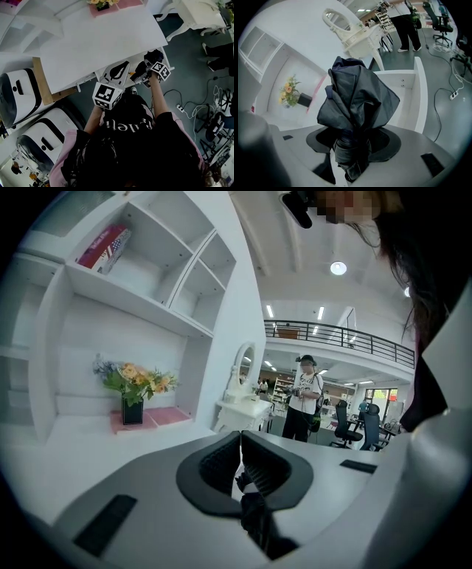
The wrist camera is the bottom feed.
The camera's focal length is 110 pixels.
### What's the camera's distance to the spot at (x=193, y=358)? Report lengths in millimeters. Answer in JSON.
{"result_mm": 655}

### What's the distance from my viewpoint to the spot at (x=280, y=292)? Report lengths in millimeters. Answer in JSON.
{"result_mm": 3768}

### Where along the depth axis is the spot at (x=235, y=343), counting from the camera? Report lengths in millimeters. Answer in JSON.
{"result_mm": 1256}

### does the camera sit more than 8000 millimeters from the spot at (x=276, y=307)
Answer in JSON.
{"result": false}

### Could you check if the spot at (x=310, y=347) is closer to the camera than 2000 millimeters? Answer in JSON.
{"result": false}

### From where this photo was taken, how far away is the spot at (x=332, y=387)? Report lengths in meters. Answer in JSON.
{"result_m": 4.861}

